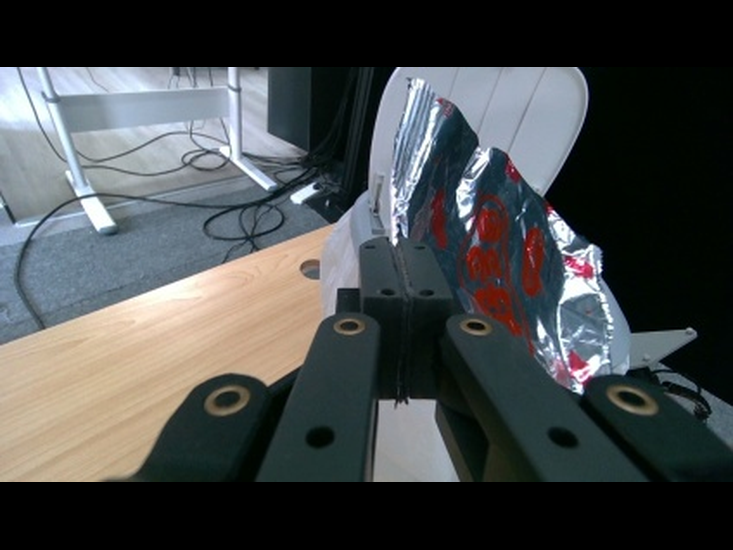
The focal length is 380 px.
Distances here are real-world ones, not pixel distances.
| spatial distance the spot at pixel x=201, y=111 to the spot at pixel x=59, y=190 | 2.3 ft |
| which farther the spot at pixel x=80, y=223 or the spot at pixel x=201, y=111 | The spot at pixel x=201, y=111 |
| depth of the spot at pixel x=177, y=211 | 5.4 ft |
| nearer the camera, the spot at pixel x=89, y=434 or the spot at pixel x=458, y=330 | The spot at pixel x=458, y=330 |
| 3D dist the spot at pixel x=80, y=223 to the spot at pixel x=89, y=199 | 0.4 ft |
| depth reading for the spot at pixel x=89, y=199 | 5.1 ft |
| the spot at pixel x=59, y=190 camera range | 5.2 ft |
